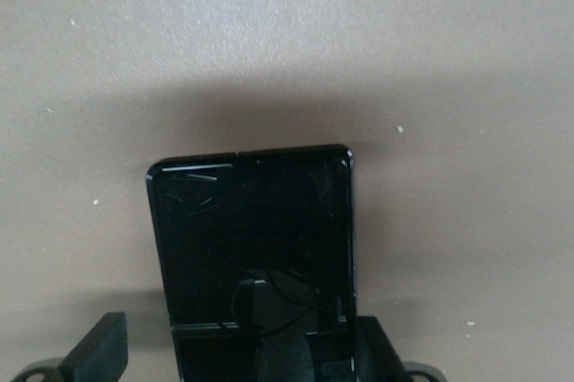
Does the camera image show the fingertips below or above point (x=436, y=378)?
In the camera image, the fingertips are above point (x=436, y=378).
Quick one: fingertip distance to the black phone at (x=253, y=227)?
The black phone at (x=253, y=227) is 5.6 cm away.
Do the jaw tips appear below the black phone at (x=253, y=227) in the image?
Yes.
